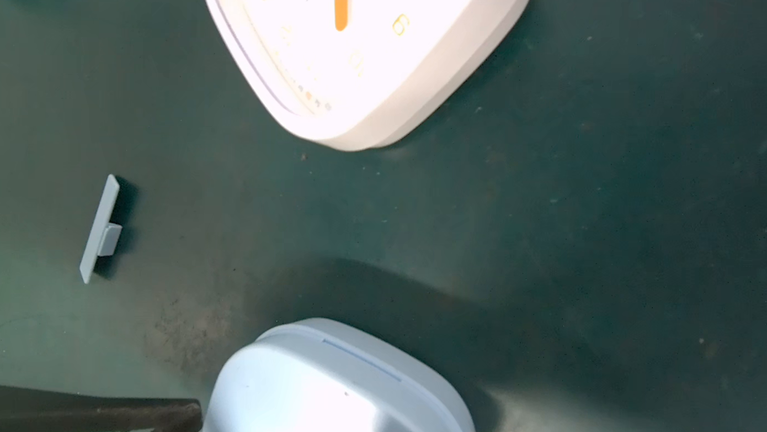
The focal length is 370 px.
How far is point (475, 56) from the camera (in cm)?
11.2
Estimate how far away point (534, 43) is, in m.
0.12
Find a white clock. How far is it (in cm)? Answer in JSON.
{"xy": [358, 22], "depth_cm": 10.9}
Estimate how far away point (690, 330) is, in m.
0.11
